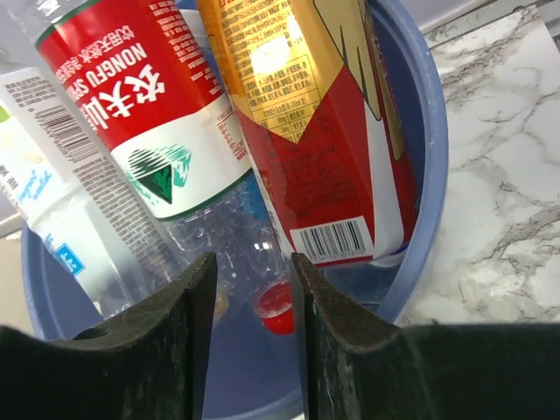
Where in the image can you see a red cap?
[275, 307]

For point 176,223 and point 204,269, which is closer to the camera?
point 204,269

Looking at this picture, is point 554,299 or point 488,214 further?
point 488,214

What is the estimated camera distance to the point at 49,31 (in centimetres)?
14.7

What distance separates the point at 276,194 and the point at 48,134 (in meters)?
0.12

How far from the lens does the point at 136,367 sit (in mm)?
61

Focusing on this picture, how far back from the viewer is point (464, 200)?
384mm

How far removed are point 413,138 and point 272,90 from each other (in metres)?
0.06

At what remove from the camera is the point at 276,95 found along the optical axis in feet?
0.48

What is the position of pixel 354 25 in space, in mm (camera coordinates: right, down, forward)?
(28, -69, 144)

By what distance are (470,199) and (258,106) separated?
0.997 feet

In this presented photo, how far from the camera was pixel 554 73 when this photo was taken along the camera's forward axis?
1.229 ft

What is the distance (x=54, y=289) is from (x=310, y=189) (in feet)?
0.57

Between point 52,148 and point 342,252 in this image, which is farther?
point 52,148

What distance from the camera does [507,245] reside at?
1.178 ft

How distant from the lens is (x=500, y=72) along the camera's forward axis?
397 millimetres

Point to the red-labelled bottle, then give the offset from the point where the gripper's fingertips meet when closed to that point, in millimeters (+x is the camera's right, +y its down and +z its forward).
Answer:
(140, 96), offset (-45, -65, 3)

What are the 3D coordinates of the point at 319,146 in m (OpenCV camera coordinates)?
(0.015, -0.025, 0.149)

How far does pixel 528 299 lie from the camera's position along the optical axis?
13.46 inches
